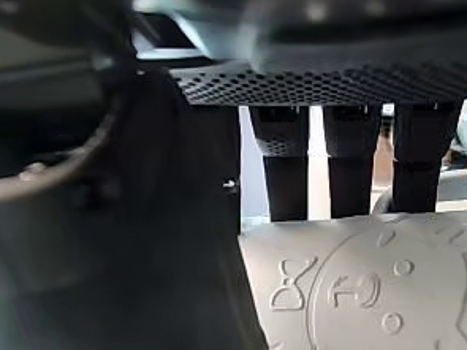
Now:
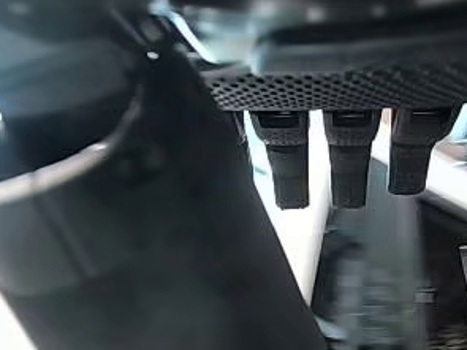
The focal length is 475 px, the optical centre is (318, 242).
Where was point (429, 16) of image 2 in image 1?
on the gripper
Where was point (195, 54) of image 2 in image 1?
on the gripper
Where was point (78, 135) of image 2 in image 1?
on the gripper
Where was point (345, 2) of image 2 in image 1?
on the gripper
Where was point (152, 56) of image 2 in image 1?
on the gripper
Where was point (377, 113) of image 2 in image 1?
on the gripper
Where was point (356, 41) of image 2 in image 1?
on the gripper
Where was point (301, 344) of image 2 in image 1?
on the gripper
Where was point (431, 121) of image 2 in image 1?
on the gripper
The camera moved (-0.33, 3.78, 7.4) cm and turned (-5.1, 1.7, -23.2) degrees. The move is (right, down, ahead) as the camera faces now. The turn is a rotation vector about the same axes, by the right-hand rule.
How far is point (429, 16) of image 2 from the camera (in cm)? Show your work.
In image 1: it moves with the camera, so can't triangulate
Estimated depth ~ 5.0 cm
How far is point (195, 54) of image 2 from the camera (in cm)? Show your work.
In image 1: it moves with the camera, so can't triangulate
Estimated depth ~ 5.7 cm
